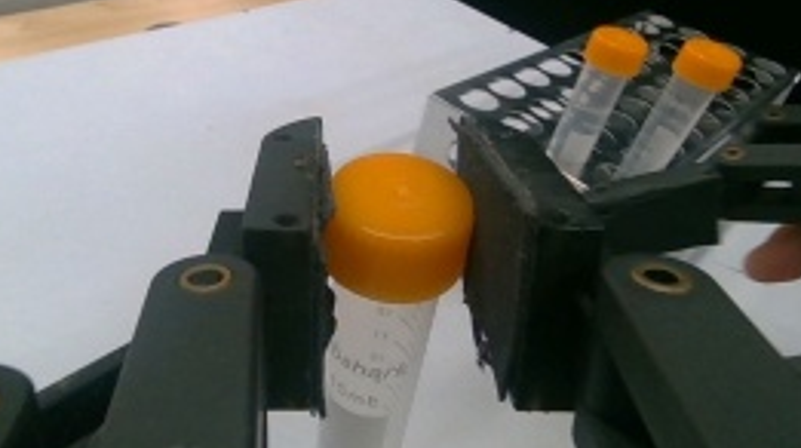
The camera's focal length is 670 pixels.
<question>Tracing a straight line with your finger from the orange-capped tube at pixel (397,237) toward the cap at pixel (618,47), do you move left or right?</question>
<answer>right</answer>
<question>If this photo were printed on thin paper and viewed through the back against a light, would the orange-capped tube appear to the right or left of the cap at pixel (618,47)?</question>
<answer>right</answer>
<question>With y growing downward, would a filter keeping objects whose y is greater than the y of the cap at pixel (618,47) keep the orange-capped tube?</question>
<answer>yes</answer>
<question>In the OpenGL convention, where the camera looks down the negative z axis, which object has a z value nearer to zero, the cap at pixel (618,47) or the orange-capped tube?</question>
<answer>the orange-capped tube</answer>
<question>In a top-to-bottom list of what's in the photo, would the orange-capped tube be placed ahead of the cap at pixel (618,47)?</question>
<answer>no</answer>
